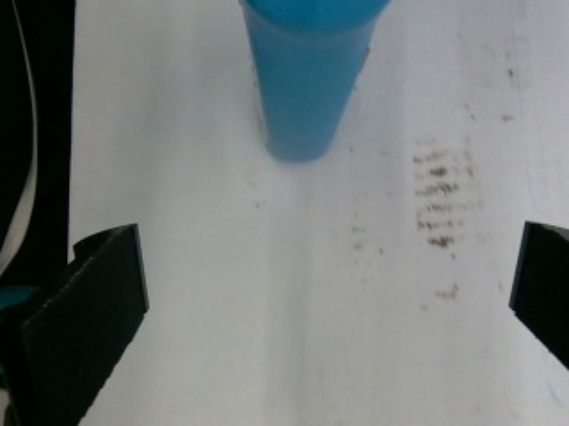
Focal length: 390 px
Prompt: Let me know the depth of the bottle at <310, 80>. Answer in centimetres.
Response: 12.9 cm

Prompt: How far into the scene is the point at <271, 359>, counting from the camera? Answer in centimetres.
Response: 23.8 cm

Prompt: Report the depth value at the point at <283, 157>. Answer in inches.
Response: 9.5 in

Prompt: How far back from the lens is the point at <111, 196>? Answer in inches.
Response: 9.7 in

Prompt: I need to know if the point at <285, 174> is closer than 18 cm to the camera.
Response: No

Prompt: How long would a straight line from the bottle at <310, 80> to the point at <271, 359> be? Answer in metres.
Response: 0.175 m

